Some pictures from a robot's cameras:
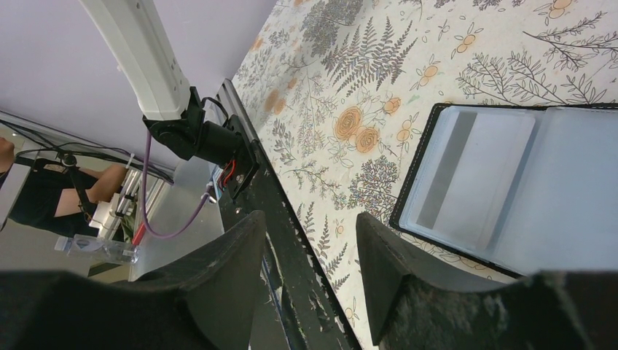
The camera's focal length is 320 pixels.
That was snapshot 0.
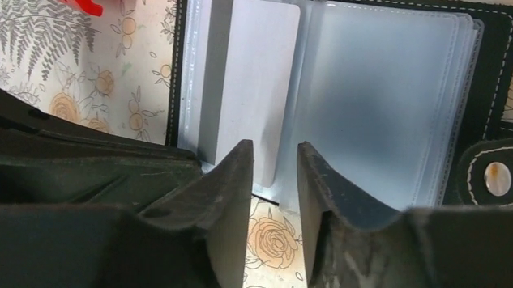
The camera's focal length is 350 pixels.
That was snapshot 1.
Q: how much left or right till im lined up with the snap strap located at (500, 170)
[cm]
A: 7 cm right
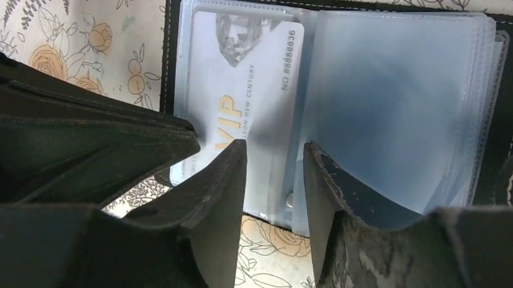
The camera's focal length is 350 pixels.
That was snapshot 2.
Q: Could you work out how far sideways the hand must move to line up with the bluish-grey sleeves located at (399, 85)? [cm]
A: 5 cm right
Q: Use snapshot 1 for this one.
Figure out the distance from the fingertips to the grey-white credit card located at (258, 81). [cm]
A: about 4 cm
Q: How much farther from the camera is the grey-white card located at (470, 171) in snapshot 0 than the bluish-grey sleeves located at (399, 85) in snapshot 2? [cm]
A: 8 cm
